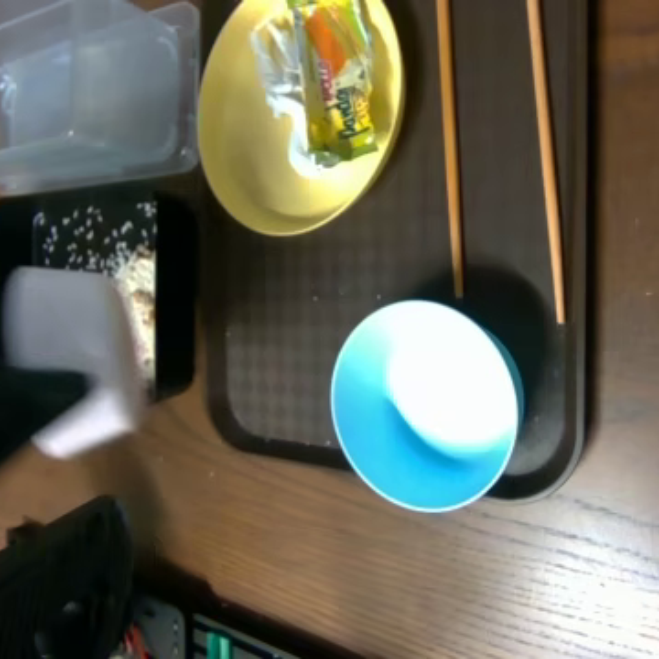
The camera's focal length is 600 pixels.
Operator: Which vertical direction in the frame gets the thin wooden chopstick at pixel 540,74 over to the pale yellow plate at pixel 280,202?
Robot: down
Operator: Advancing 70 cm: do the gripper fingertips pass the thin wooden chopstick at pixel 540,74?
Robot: yep
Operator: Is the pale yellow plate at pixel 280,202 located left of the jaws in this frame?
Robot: yep
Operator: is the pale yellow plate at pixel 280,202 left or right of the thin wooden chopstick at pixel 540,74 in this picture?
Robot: left
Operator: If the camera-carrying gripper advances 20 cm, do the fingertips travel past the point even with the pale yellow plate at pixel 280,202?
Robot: nope
